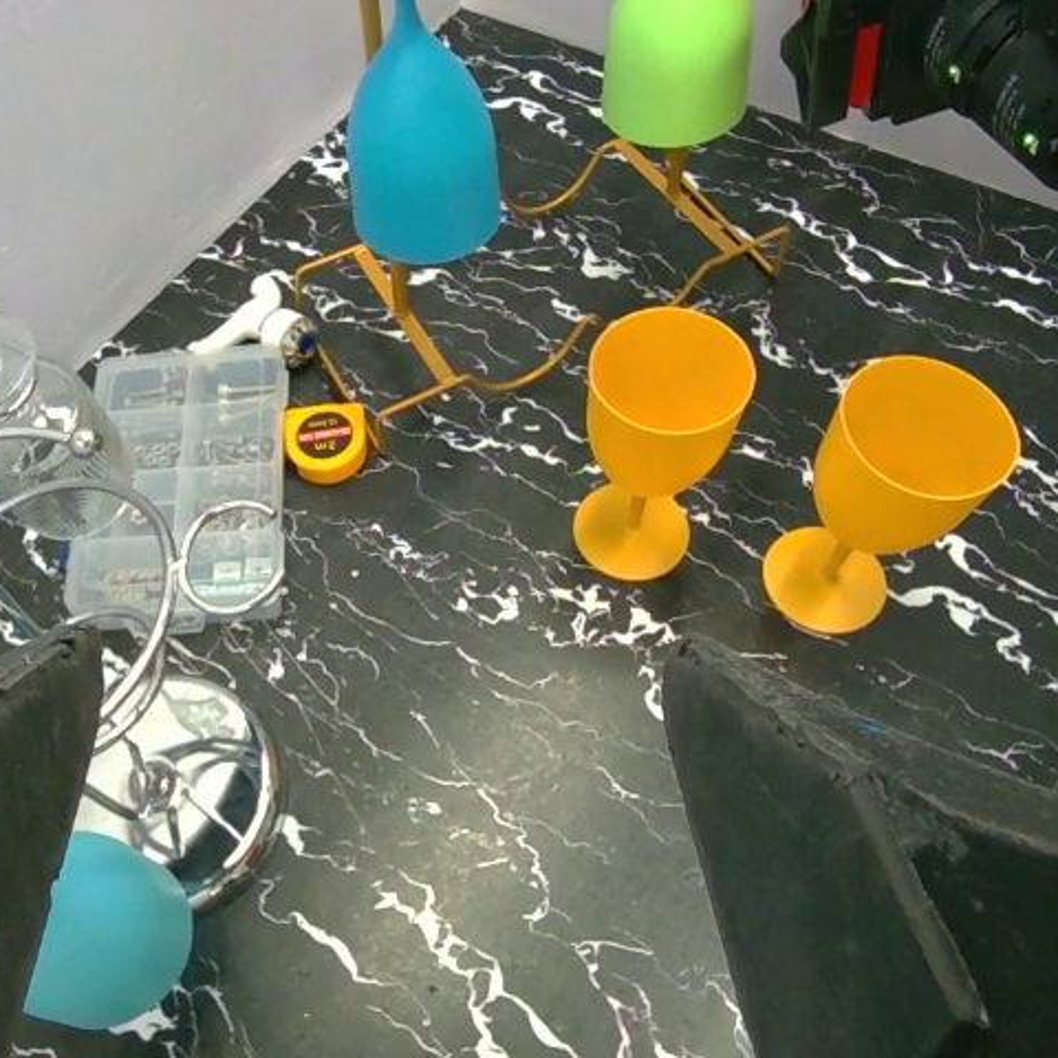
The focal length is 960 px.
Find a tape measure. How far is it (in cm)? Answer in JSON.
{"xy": [329, 439], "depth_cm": 66.3}
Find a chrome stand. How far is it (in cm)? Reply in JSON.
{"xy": [186, 781], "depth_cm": 55.5}
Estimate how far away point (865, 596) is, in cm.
58.8
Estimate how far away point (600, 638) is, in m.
0.595
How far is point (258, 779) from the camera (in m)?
0.556
